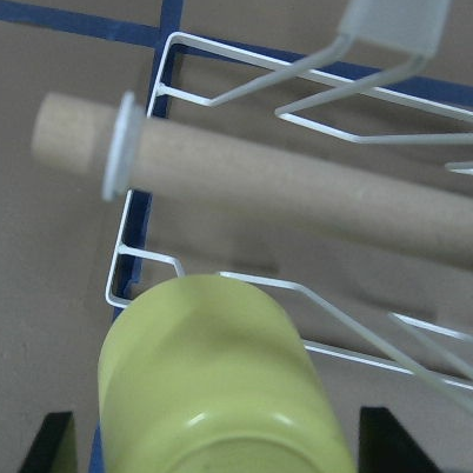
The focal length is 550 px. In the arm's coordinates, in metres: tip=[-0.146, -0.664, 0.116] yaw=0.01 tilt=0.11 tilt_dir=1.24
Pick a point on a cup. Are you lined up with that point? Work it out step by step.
Cup: pixel (219, 386)
Where the gripper would land: (214, 428)
Gap right in the image ≈ -0.003 m
Gap up in the image ≈ 0.023 m
Image right, in the arm's axes = (cos(yaw), sin(yaw)) = (cos(0.01), sin(0.01)) = (1.000, 0.010)
Image up, in the arm's axes = (-sin(yaw), cos(yaw)) = (-0.010, 1.000)
Move = gap right * image right + gap up * image up = -0.003 * (1.000, 0.010) + 0.023 * (-0.010, 1.000) = (-0.003, 0.023) m
Target = tip + move = (-0.146, -0.664) + (-0.003, 0.023) = (-0.149, -0.641) m
Length of the move = sqrt((-0.003)^2 + 0.023^2) = 0.023 m
Lined up (within 0.02 m)? 0.023 >= 0.02, so no
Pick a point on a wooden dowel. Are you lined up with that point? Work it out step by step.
Wooden dowel: pixel (325, 197)
Where the gripper would land: (214, 428)
Gap right in the image ≈ 0.015 m
Gap up in the image ≈ 0.064 m
Image right, in the arm's axes = (cos(yaw), sin(yaw)) = (cos(0.01), sin(0.01)) = (1.000, 0.010)
Image up, in the arm's axes = (-sin(yaw), cos(yaw)) = (-0.010, 1.000)
Move = gap right * image right + gap up * image up = 0.015 * (1.000, 0.010) + 0.064 * (-0.010, 1.000) = (0.014, 0.064) m
Target = tip + move = (-0.146, -0.664) + (0.014, 0.064) = (-0.132, -0.600) m
Length of the move = sqrt(0.014^2 + 0.064^2) = 0.066 m
Lined up (within 0.02 m)? 0.066 >= 0.02, so no
